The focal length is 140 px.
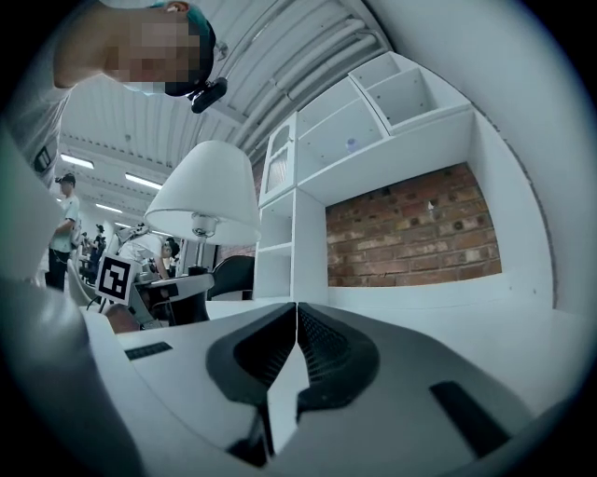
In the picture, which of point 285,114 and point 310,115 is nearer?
point 310,115

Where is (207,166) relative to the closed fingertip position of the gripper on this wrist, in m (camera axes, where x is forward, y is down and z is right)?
(0.073, -0.158, -0.133)

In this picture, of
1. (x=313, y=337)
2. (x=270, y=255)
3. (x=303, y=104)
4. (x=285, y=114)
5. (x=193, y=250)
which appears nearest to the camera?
(x=313, y=337)

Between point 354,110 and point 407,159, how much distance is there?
0.349 meters

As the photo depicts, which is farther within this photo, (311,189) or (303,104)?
(303,104)

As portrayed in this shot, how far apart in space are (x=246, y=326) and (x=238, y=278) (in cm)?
68.8

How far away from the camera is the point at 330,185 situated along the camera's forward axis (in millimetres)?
586

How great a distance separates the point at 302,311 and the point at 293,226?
18.21 inches

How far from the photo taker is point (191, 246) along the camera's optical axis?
204.1 centimetres

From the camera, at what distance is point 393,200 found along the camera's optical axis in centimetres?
57.6

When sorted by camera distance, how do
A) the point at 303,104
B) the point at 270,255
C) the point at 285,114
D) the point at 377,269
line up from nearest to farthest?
the point at 377,269, the point at 270,255, the point at 303,104, the point at 285,114

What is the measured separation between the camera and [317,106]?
2.365 feet

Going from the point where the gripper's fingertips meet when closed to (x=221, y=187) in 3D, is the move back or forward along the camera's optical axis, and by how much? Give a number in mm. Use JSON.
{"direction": "forward", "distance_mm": 76}

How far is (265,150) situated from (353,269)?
1.943m

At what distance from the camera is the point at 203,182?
169mm

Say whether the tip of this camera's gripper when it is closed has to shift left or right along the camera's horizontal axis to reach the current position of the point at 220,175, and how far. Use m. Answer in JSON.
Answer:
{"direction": "left", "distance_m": 0.112}

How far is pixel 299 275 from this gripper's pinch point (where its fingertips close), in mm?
422

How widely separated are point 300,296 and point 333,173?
19.08 inches

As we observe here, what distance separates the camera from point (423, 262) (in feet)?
1.460

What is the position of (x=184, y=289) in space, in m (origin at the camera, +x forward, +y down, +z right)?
(0.158, 0.076, -0.162)

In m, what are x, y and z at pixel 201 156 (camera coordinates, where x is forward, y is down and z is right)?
(0.183, -0.127, -0.160)

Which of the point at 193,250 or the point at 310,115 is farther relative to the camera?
the point at 193,250

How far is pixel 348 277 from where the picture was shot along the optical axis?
657 millimetres

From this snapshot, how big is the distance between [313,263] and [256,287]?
313 millimetres

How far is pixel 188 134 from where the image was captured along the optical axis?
1649mm

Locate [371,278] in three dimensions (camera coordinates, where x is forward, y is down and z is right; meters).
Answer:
(0.578, 0.191, 0.320)

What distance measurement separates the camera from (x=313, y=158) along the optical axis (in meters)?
0.756
